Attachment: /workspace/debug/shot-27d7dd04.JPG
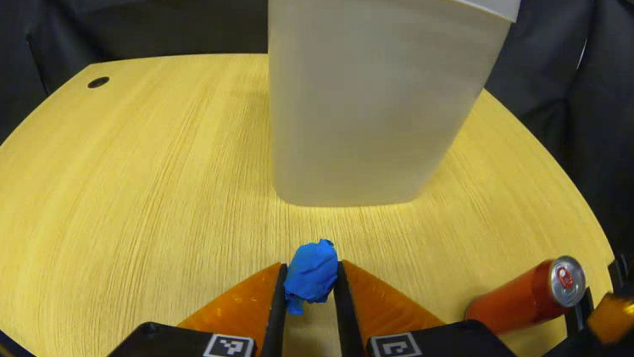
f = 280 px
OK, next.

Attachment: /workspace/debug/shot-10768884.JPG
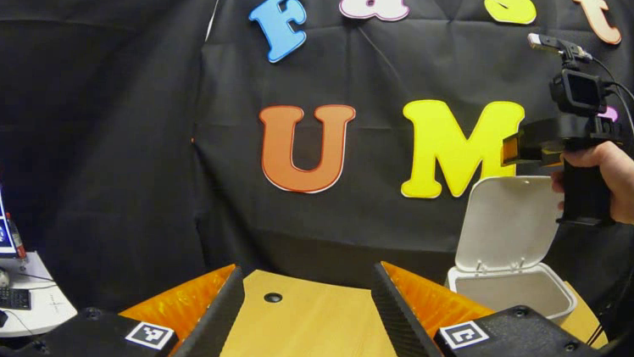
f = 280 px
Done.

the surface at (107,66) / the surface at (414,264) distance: 109 centimetres
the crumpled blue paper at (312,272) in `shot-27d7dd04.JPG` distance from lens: 13 centimetres
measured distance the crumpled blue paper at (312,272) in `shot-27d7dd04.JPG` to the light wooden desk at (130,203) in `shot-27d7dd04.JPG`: 23 centimetres
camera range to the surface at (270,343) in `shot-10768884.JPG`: 50 centimetres
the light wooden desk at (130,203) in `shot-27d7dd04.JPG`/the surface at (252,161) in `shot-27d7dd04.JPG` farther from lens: The surface at (252,161) in `shot-27d7dd04.JPG`
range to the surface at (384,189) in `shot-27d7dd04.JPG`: 27 centimetres
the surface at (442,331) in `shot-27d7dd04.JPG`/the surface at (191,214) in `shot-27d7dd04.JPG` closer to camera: The surface at (442,331) in `shot-27d7dd04.JPG`
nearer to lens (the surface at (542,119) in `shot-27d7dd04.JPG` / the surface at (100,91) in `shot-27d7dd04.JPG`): The surface at (100,91) in `shot-27d7dd04.JPG`
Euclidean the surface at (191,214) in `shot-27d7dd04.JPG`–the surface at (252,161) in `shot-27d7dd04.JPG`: 10 centimetres
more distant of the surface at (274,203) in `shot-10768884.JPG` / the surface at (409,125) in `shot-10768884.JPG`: The surface at (274,203) in `shot-10768884.JPG`
